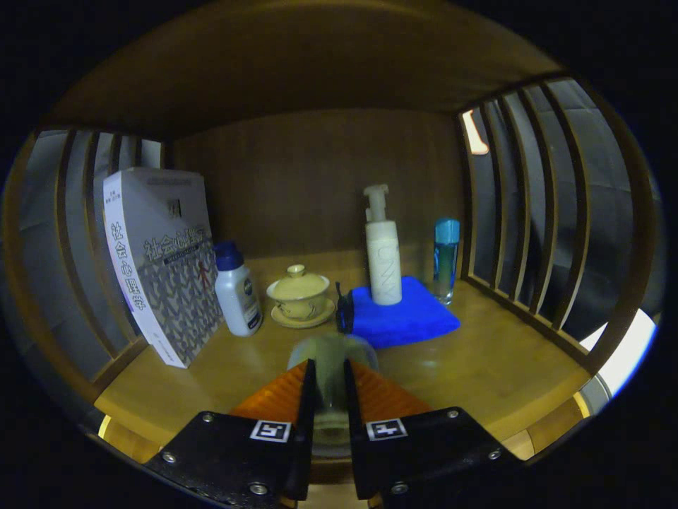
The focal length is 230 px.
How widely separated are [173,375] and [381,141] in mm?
474

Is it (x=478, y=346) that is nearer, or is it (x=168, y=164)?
(x=478, y=346)

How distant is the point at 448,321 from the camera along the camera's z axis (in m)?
0.24

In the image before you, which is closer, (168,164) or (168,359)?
(168,359)

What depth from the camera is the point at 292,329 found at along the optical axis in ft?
0.94

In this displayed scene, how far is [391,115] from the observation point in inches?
12.34

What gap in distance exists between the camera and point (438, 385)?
165mm

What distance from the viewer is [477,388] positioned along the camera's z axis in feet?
0.48

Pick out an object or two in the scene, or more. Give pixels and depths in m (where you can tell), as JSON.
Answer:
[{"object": "matching saucer", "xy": [303, 324], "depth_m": 0.271}, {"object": "wooden roof", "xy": [293, 63]}, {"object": "wooden back panel", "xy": [307, 177], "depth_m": 0.339}, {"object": "clear glass cup", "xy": [332, 353]}]

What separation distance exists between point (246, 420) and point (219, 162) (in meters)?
0.40

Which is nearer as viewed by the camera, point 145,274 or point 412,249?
point 145,274

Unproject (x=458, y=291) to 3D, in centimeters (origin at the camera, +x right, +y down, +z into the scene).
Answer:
(19.9, 6.8, 34.6)

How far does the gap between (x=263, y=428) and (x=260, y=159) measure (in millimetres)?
377

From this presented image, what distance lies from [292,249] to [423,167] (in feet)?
0.87

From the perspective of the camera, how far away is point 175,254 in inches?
8.55

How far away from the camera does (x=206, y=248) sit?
0.29m

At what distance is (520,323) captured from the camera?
0.731 ft

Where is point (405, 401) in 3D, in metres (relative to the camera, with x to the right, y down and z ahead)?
(0.032, 0.077, 0.083)
